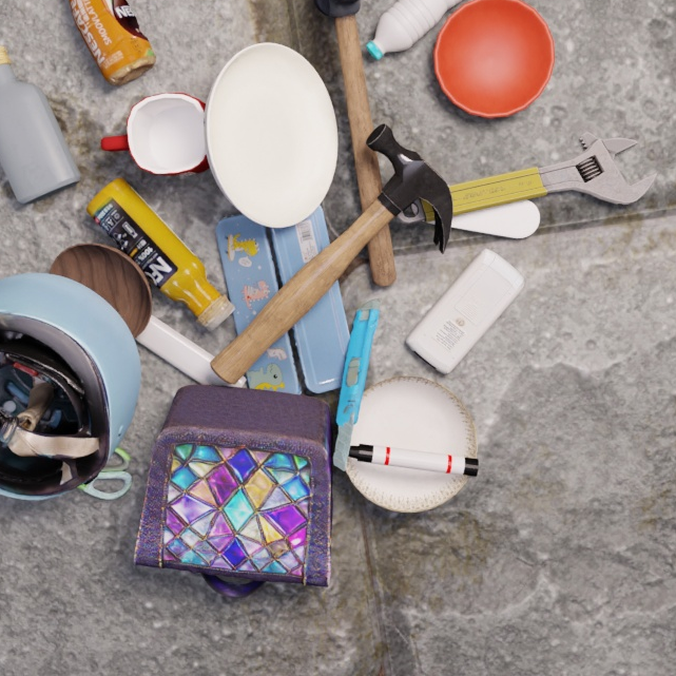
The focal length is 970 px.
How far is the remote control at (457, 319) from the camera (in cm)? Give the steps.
Opposite edges: (509, 262), (423, 359)
Actual size across the line of sight ≈ 13.8 cm
Apparent size = √((509 - 423)² + (359 - 262)²) = 130 px
Distance from the camera = focal length × actual size / apparent size = 970 × 13.8 / 130 = 103.0 cm
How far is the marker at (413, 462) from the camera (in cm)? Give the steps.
Opposite edges: (348, 451), (478, 468)
Actual size across the line of sight ≈ 13.5 cm
Apparent size = √((478 - 348)² + (468 - 451)²) = 131 px
Distance from the camera = focal length × actual size / apparent size = 970 × 13.5 / 131 = 100.0 cm
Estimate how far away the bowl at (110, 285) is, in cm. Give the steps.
Opposite edges: (59, 254), (149, 322)
Actual size across the line of sight ≈ 12.1 cm
Apparent size = √((149 - 59)² + (322 - 254)²) = 113 px
Distance from the camera = focal length × actual size / apparent size = 970 × 12.1 / 113 = 103.9 cm
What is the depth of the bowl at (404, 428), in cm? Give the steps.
Opposite edges: (410, 377), (410, 513)
Actual size across the line of sight ≈ 14.6 cm
Apparent size = 513 - 377 = 136 px
Distance from the camera = focal length × actual size / apparent size = 970 × 14.6 / 136 = 104.1 cm
